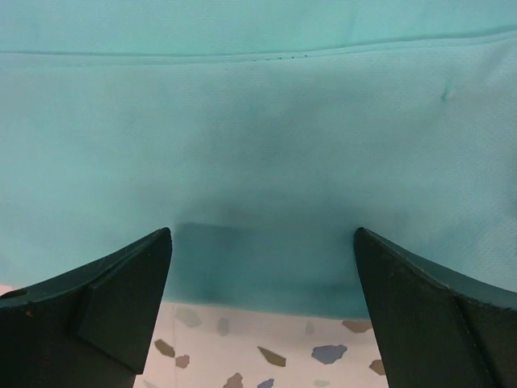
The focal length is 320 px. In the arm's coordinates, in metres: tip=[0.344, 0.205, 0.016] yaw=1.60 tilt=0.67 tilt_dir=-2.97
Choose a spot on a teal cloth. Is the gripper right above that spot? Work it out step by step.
Teal cloth: pixel (266, 128)
Spot straight below the gripper: (263, 233)
Offset right in the image: about 0.002 m
Offset up in the image: about 0.050 m
Image right, in the arm's axes = (cos(yaw), sin(yaw)) = (cos(1.60), sin(1.60)) = (-0.029, 1.000)
Image up, in the arm's axes = (-sin(yaw), cos(yaw)) = (-1.000, -0.029)
Move = offset right * image right + offset up * image up = 0.002 * (-0.029, 1.000) + 0.050 * (-1.000, -0.029) = (-0.050, 0.001) m
New position = tip + move = (0.344, 0.205) + (-0.050, 0.001) = (0.294, 0.206) m
Length of the move = sqrt((-0.050)^2 + 0.001^2) = 0.050 m
Lined up (within 0.02 m)? 0.050 >= 0.02, so no
